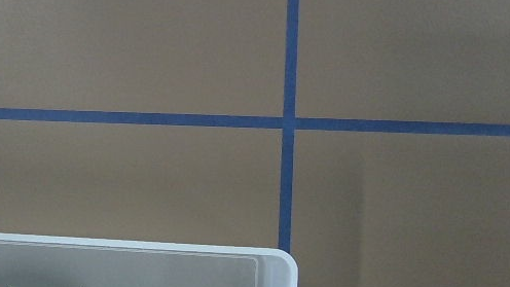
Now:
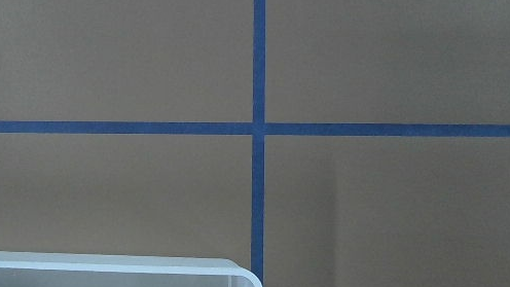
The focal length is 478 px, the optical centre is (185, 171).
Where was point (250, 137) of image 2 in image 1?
[280, 131]
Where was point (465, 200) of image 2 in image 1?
[488, 197]
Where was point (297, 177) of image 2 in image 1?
[325, 171]
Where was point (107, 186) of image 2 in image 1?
[139, 175]
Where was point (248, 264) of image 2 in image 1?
hidden
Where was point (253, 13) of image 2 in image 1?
[285, 13]
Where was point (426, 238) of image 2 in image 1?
[450, 233]
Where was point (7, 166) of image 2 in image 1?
[44, 152]
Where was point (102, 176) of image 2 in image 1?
[135, 164]
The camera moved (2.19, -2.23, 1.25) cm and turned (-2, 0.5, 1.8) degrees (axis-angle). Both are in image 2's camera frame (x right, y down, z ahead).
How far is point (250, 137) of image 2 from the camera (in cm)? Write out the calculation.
In image 1: (280, 131)
Lens distortion: small
Without the rotation = (280, 131) rotated by (2, -0.5, -1.8) degrees = (274, 111)
Disparity in y = 111 - 137 = -26 px
Pixels from centre = 111 - 171 = -60 px
Depth = (focal length * move down - pixels from centre * move ahead) / disparity = (478 * (-2.23) - (-60) * 1.25) / (-26) = (-1065.94 - (-75)) / (-26) = -990.94 / (-26) = 38.1 cm
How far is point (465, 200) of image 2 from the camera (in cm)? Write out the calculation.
In image 1: (488, 197)
Lens distortion: small
Without the rotation = (488, 197) rotated by (2, -0.5, -1.8) degrees = (482, 171)
Disparity in y = 171 - 200 = -29 px
Pixels from centre = 171 - 171 = 0 px
Depth = (focal length * move down - pixels from centre * move ahead) / disparity = (478 * (-2.23) - 0 * 1.25) / (-29) = (-1065.94 - 0) / (-29) = -1065.94 / (-29) = 36.8 cm
